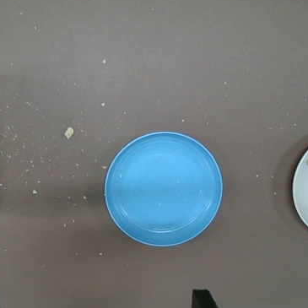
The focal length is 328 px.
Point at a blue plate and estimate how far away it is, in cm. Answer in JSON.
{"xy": [164, 187], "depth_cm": 57.1}
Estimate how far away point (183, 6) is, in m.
0.525
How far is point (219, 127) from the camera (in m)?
0.557
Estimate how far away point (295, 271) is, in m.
0.599
